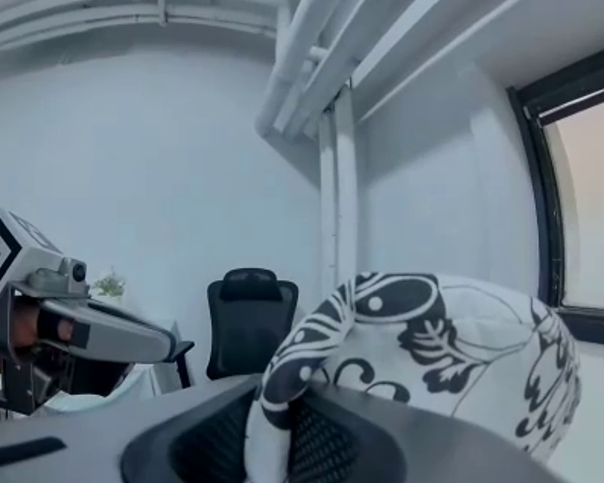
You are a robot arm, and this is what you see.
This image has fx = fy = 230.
depth to the surface at (346, 98): 1129 mm
lens-to-surface at (221, 93) distance: 1404 mm
the surface at (268, 171) range from camera: 1495 mm
measured depth of the surface at (285, 133): 1527 mm
depth to the surface at (98, 113): 1068 mm
the surface at (105, 345) depth estimate: 119 mm
